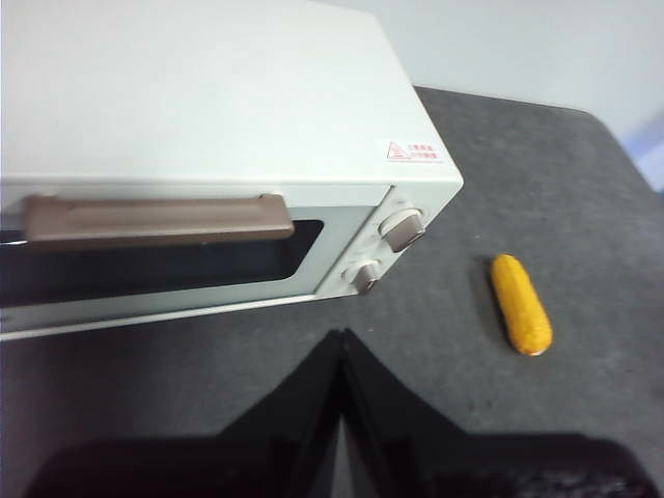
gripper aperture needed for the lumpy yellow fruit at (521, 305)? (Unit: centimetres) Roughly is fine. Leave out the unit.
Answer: 5
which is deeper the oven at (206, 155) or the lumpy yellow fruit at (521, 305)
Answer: lumpy yellow fruit
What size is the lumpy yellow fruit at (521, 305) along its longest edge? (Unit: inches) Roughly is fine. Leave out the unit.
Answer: 5
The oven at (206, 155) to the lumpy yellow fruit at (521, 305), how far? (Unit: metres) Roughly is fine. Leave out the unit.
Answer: 0.42
